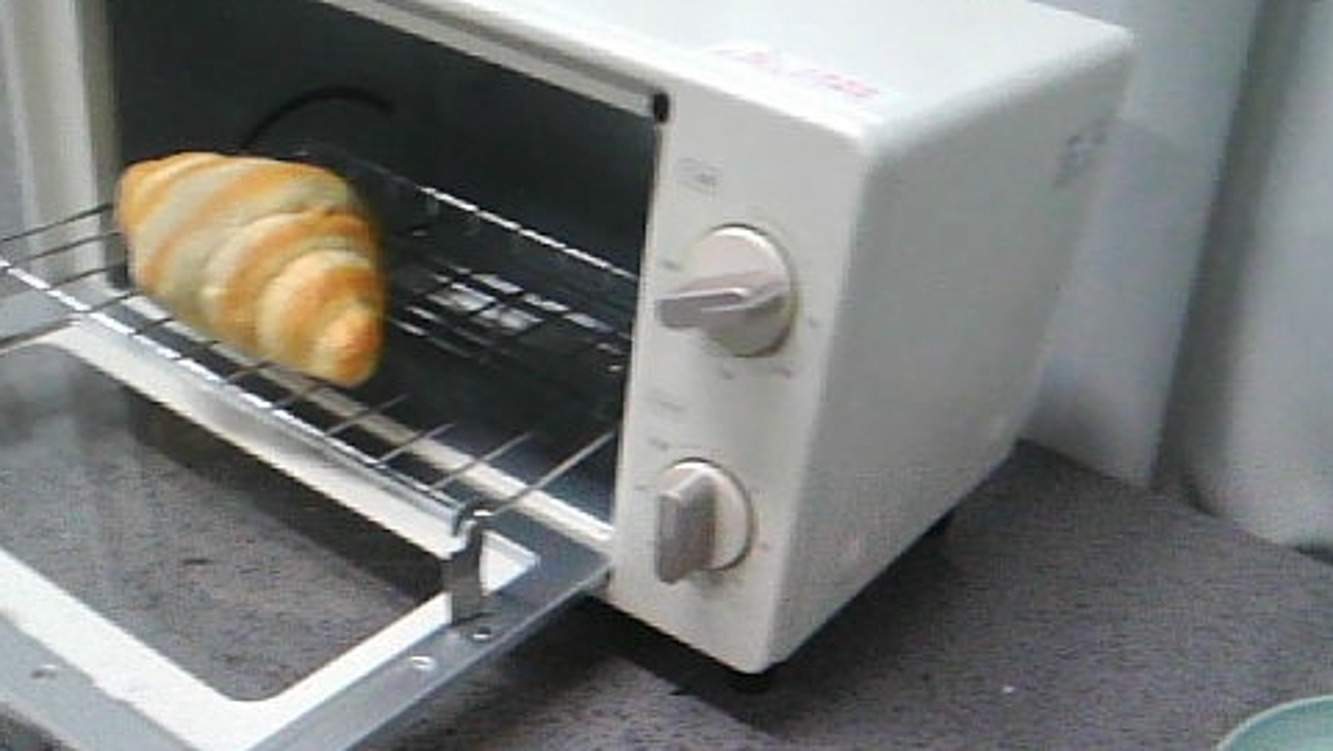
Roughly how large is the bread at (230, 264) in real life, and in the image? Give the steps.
Real size ~ 9.0 cm
Edges: (128, 254), (382, 279)
Apparent size = sqrt((382 - 128)**2 + (279 - 254)**2) = 255 px
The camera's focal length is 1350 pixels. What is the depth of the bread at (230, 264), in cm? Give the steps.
Depth = focal length * real size / apparent size = 1350 * 9.0 / 255 = 47.6 cm
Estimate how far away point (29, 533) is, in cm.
49.1
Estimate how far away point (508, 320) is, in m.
0.60
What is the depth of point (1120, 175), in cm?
60.6
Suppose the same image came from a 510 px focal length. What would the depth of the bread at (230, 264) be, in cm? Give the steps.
Depth = focal length * real size / apparent size = 510 * 9.0 / 255 = 18.0 cm
